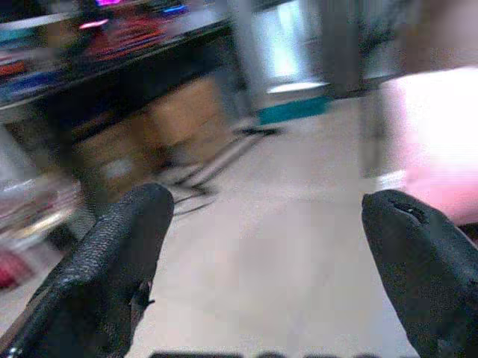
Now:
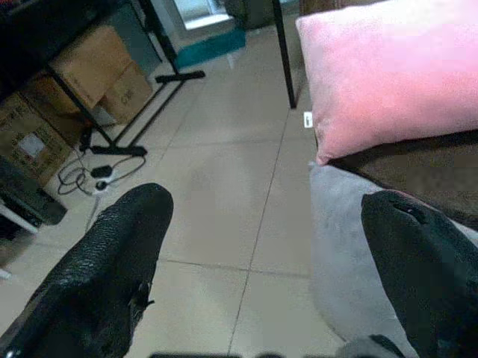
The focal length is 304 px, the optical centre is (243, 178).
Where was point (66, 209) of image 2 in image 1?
hidden
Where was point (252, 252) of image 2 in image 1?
[301, 316]
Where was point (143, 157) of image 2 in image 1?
[211, 197]
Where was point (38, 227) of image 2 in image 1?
hidden
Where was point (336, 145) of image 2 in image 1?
hidden
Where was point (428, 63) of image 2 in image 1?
out of view
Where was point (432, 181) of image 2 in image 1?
out of view
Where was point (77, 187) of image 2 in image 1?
hidden
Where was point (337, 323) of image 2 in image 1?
out of view
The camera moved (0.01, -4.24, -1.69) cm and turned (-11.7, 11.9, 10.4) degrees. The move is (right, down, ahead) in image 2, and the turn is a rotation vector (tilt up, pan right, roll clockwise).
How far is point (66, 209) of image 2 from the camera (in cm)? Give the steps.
In image 1: hidden, so can't triangulate
Estimated depth ~ 137.0 cm
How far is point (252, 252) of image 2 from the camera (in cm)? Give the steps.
In image 1: (301, 316)
Lens distortion: small
Corrected for the turn = (301, 316) rotated by (11.7, -11.9, -10.4) degrees = (252, 239)
Disparity in y = 239 - 252 = -13 px
Pixels from centre = 239 - 178 = 61 px
Depth = (focal length * move down - pixels from centre * move ahead) / disparity = (304 * (-4.24) - 61 * (-1.69)) / (-13) = (-1288.96 - (-103.09)) / (-13) = -1185.87 / (-13) = 91.2 cm
